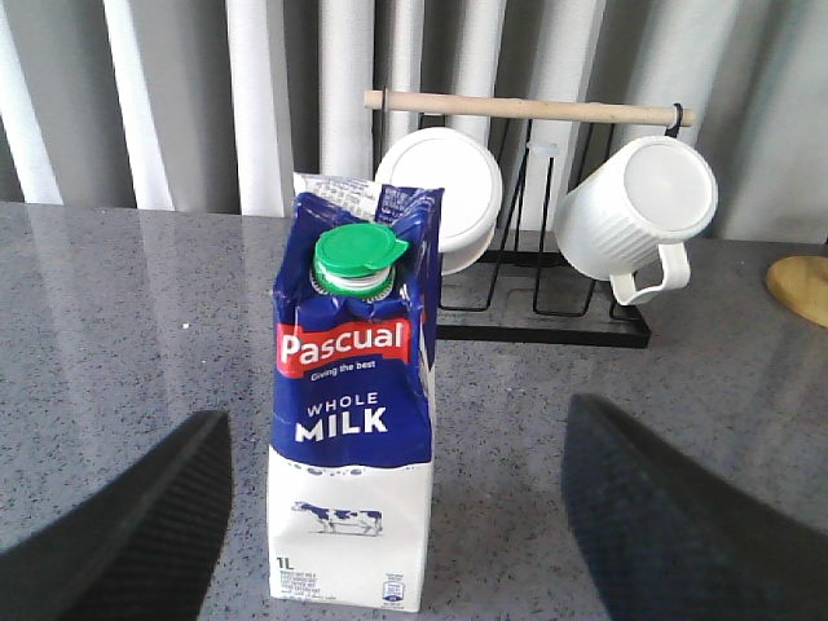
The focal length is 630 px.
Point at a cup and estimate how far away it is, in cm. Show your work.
Position in the image: (630, 216)
Edges: (585, 275), (709, 168)
Size in the image = sqrt((709 - 585)^2 + (275 - 168)^2) = 164 px
Real size ≈ 11.5 cm
Distance = focal length * real size / size in the image = 630 * 11.5 / 164 = 44.2 cm
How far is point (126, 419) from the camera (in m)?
0.413
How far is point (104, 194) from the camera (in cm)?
67.6
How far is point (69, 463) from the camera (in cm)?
38.1
